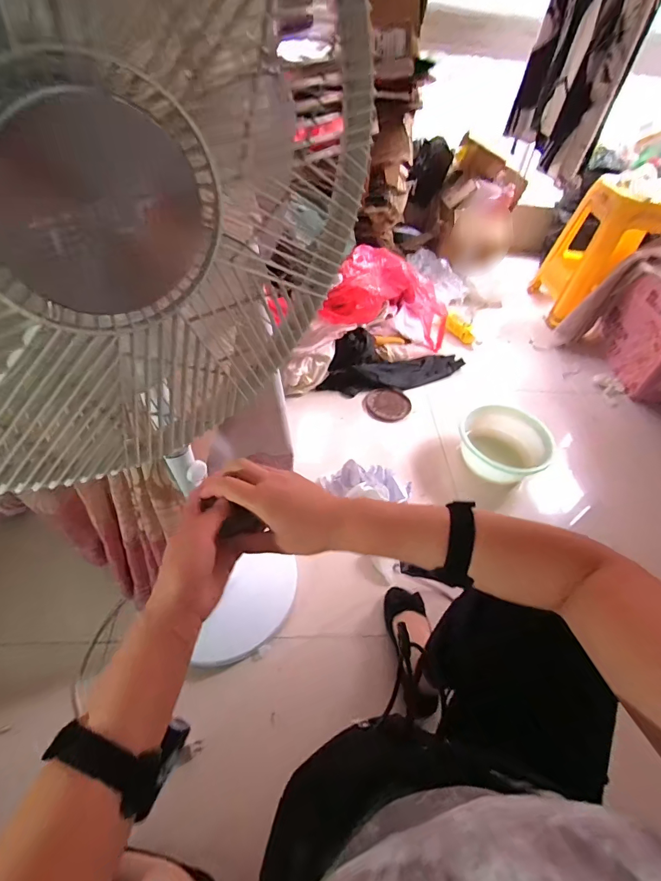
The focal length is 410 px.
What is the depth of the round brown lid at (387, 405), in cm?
129.8
